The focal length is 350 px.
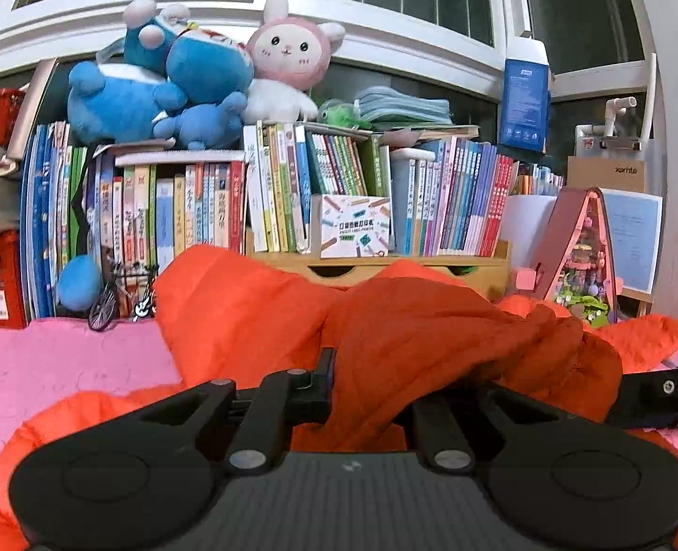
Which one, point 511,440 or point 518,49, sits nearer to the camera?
point 511,440

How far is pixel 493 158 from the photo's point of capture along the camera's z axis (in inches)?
24.79

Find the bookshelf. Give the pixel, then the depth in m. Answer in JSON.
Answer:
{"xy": [305, 204], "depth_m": 0.566}

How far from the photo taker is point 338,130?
0.564 meters

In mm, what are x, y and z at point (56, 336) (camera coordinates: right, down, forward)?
(-380, 82, 348)

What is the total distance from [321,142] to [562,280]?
466mm

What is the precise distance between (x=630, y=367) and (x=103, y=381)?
57.5cm

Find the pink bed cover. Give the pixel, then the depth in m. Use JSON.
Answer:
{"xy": [62, 358], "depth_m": 0.300}

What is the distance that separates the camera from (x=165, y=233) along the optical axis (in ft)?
1.584

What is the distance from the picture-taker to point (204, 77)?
432 mm

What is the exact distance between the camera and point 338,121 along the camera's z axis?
0.594 m

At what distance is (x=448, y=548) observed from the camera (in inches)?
1.46

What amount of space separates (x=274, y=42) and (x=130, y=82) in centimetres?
26.2

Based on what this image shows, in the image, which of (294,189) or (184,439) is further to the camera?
(294,189)

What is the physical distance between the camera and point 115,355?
334 mm

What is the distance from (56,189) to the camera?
0.361 m

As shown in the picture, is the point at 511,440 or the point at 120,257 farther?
the point at 120,257

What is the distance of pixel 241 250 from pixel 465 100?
27.44 inches

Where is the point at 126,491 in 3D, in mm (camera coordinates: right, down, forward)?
(-38, 38, 44)

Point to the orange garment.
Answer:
(240, 307)
